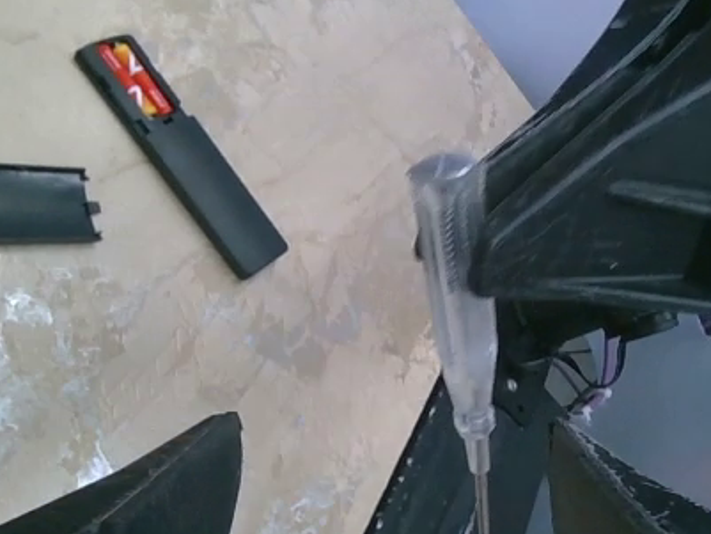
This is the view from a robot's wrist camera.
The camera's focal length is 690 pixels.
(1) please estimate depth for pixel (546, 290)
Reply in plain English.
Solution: In camera coordinates, pixel (546, 290) has a depth of 141 millimeters.
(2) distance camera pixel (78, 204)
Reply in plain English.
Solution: Pixel (78, 204) sits 359 millimeters from the camera.
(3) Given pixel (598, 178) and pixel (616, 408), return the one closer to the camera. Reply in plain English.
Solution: Comparing pixel (598, 178) and pixel (616, 408), the smaller distance from the camera belongs to pixel (598, 178).
